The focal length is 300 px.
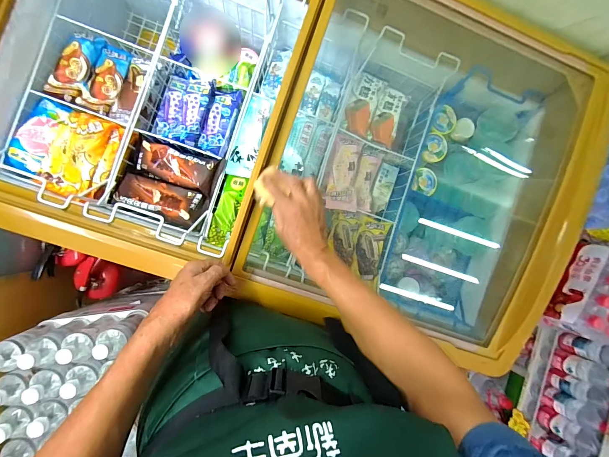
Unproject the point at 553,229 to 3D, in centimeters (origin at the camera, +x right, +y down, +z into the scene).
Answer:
(48.7, 0.1, 59.0)

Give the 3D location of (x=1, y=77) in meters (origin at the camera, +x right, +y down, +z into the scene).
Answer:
(-0.581, -0.290, 0.576)

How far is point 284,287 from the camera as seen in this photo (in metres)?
0.572

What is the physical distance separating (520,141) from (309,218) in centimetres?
57.5

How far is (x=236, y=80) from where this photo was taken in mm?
745

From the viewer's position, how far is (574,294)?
2.773 ft

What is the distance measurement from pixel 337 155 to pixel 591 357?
3.380ft

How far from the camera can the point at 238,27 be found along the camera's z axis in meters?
0.763

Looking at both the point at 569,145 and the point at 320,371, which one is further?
the point at 569,145

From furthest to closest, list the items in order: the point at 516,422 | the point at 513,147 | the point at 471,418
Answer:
the point at 516,422, the point at 513,147, the point at 471,418

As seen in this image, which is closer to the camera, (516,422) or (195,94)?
(195,94)

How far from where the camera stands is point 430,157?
0.776 meters

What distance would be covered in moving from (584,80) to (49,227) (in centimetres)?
104.2

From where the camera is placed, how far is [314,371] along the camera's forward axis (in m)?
0.340

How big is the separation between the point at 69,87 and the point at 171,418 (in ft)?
2.373

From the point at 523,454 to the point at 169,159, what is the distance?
0.728 metres

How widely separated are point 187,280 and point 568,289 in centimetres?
102.3

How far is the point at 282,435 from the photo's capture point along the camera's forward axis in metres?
0.216

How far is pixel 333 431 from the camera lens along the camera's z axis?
226 mm

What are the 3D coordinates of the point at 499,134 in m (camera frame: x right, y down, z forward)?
(0.486, -0.235, 0.751)

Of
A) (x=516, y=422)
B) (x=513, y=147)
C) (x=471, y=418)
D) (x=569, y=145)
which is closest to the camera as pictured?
(x=471, y=418)

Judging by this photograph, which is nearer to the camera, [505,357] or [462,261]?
[505,357]

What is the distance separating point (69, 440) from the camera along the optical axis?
302 millimetres
